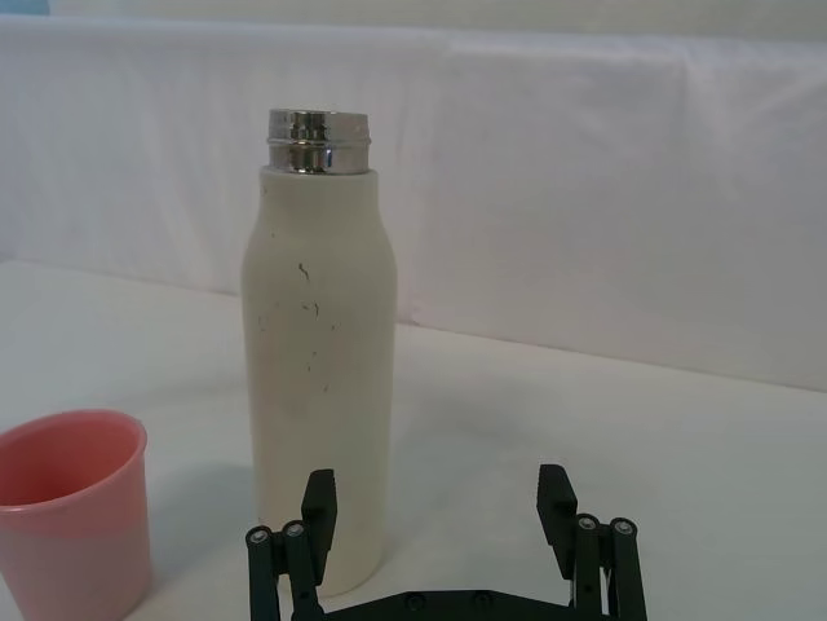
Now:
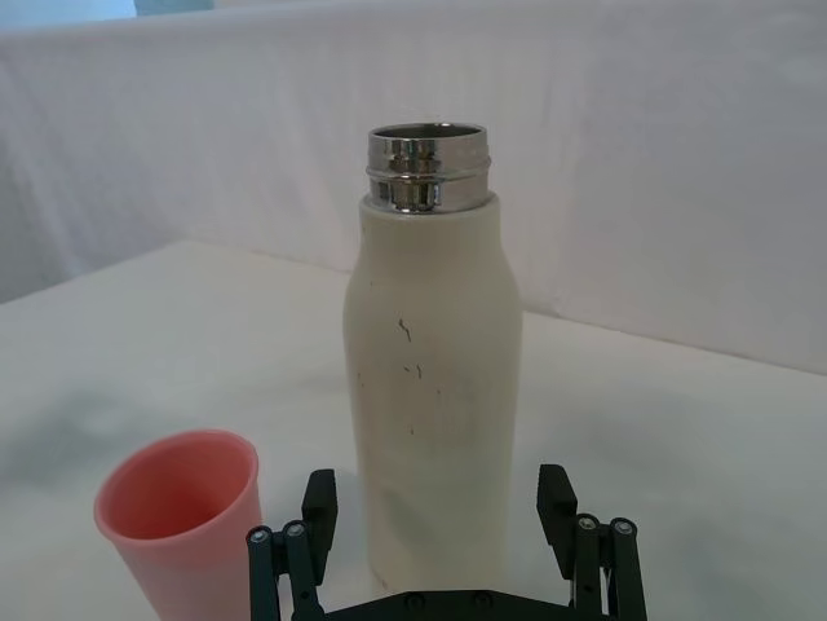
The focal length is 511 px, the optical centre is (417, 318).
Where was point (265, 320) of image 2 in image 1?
[120, 337]
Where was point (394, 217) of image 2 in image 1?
[293, 176]
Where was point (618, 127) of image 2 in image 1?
[460, 155]
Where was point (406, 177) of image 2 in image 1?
[302, 144]
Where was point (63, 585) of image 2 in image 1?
out of view
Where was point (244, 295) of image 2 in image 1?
[93, 315]
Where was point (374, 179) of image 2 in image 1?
[274, 146]
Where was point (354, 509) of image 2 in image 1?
[237, 494]
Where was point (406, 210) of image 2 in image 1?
[302, 170]
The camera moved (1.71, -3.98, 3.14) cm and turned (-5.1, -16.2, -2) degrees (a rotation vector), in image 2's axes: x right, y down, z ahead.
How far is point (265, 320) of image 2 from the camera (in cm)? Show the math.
In image 1: (120, 337)
Lens distortion: small
Without the rotation = (120, 337) rotated by (5.1, 16.2, 2) degrees = (290, 285)
Disparity in y = 285 − 320 = -35 px
Pixels from centre = 285 − 318 = -33 px
Depth = (focal length × move down − pixels from centre × move ahead) / disparity = (511 × (-3.98) − (-33) × 3.14) / (-35) = (-2033.78 − (-103.62)) / (-35) = -1930.16 / (-35) = 55.1 cm
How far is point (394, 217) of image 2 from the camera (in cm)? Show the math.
In image 1: (293, 176)
Lens distortion: small
Without the rotation = (293, 176) rotated by (5.1, 16.2, 2) degrees = (444, 128)
Disparity in y = 128 − 217 = -89 px
Pixels from centre = 128 − 318 = -190 px
Depth = (focal length × move down − pixels from centre × move ahead) / disparity = (511 × (-3.98) − (-190) × 3.14) / (-89) = (-2033.78 − (-596.6)) / (-89) = -1437.18 / (-89) = 16.1 cm
